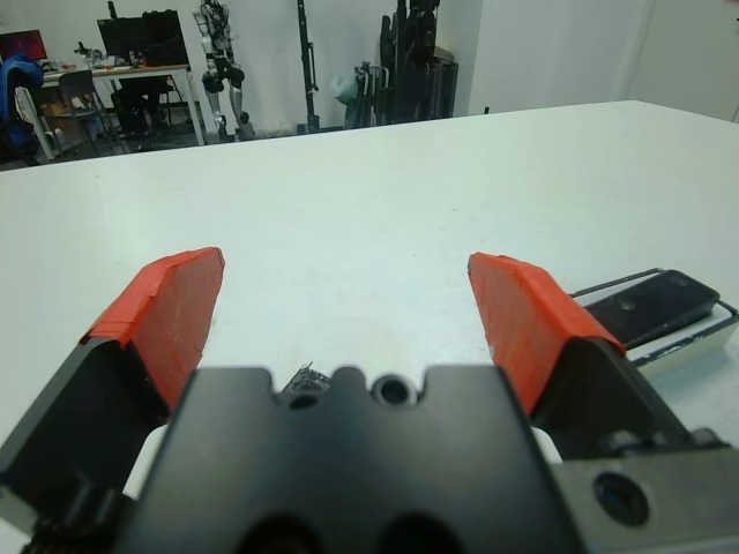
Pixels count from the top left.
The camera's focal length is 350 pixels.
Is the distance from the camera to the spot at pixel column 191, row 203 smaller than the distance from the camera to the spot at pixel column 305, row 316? no
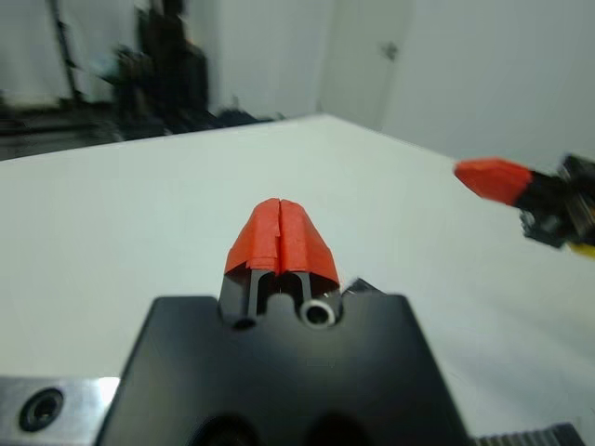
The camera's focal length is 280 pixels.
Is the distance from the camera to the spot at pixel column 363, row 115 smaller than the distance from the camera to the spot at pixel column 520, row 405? no
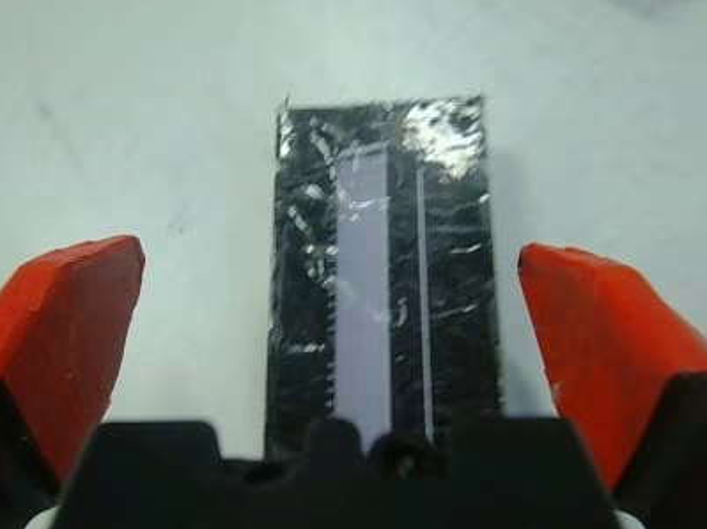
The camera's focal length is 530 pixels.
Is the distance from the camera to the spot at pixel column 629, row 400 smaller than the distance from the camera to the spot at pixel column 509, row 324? yes
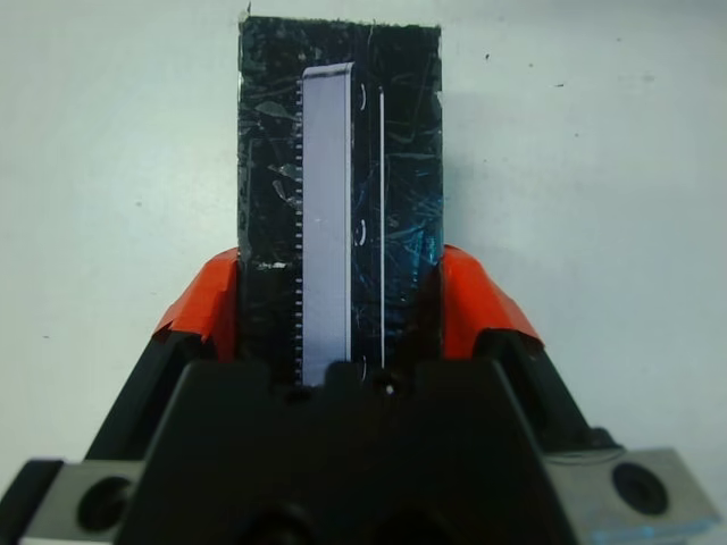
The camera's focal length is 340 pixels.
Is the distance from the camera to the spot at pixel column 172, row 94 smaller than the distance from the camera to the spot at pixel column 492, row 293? no
